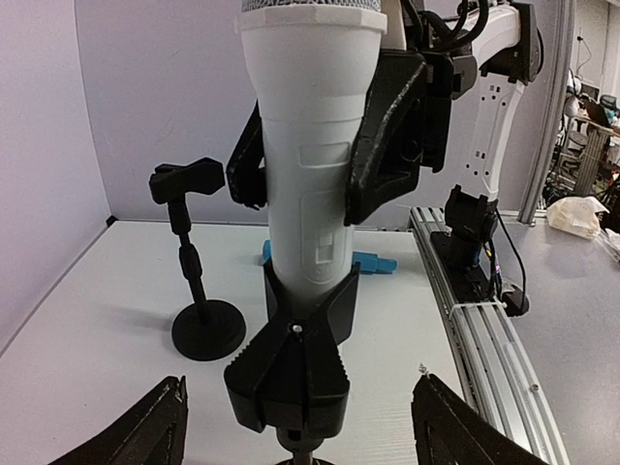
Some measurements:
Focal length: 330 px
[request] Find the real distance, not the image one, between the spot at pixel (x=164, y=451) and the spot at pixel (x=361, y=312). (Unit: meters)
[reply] approximately 0.440 metres
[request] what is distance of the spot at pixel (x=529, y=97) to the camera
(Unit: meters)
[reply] approximately 0.558 metres
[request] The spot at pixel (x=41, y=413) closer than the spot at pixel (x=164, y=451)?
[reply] no
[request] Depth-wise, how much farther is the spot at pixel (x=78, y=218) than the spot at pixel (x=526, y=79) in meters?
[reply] approximately 0.277 metres
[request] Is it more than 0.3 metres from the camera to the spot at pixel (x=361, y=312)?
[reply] yes
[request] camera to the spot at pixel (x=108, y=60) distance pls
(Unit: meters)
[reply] approximately 0.577 metres
